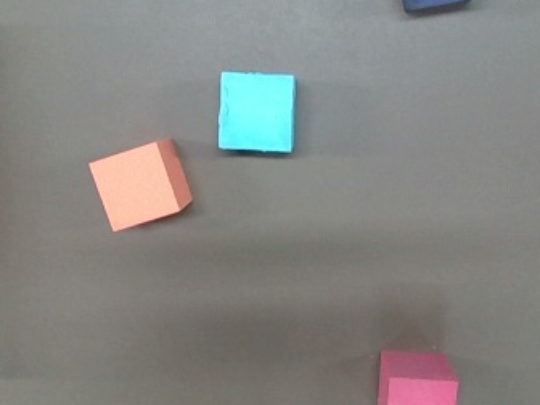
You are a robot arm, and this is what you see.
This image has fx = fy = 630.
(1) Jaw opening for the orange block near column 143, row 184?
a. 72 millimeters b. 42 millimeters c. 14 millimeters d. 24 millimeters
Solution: a. 72 millimeters
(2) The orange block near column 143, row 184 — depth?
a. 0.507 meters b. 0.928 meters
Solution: a. 0.507 meters
